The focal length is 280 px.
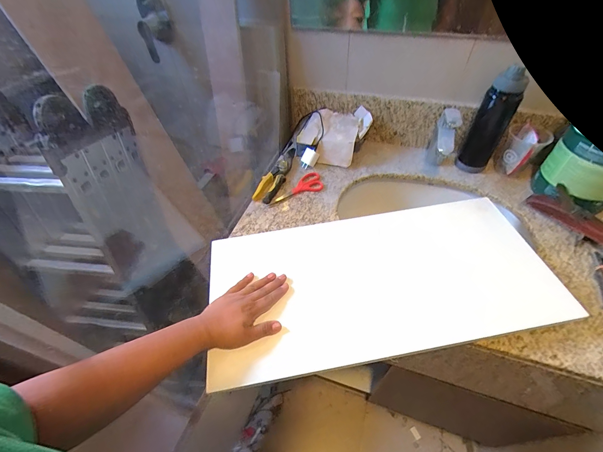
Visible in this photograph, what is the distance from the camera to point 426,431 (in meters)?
1.130

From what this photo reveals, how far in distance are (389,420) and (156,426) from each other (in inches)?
36.64

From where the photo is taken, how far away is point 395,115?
0.843 m

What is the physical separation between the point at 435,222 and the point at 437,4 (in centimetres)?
151.6

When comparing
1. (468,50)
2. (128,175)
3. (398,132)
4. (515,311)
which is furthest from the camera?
(398,132)

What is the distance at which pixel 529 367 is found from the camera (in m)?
0.513

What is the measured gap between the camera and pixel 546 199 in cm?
68.2

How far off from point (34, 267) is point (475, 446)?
164.5 cm

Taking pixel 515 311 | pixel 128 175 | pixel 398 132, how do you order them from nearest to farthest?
pixel 515 311 → pixel 128 175 → pixel 398 132

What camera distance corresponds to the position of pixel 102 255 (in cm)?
91.7

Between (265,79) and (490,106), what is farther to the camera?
(265,79)

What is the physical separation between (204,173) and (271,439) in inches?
45.69

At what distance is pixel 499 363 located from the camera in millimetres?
533

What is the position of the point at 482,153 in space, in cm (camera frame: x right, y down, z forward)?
(49.4, -19.9, 77.3)

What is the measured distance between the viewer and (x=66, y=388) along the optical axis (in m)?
0.339

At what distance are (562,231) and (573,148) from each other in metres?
0.189

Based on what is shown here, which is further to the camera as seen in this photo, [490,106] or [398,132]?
[398,132]

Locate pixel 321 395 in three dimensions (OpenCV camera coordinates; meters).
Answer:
(0.090, 0.739, 1.230)

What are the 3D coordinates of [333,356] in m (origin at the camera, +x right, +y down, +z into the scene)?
(0.054, 0.220, 0.476)

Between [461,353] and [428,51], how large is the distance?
28.71 inches

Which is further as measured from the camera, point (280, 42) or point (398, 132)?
point (398, 132)

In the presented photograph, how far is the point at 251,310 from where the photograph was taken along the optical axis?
19.50 inches

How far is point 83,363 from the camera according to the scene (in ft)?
1.193
